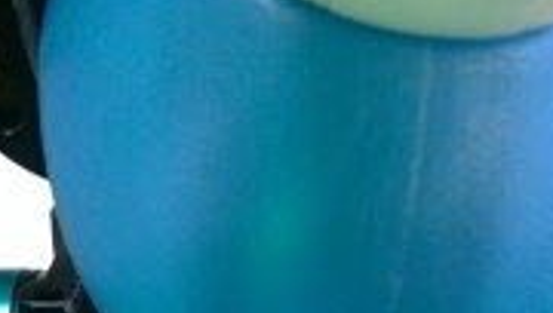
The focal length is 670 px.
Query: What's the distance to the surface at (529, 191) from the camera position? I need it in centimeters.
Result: 4.8
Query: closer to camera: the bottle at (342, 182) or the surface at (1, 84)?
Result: bottle at (342, 182)
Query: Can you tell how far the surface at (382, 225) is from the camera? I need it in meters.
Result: 0.045
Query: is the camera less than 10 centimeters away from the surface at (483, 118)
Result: Yes
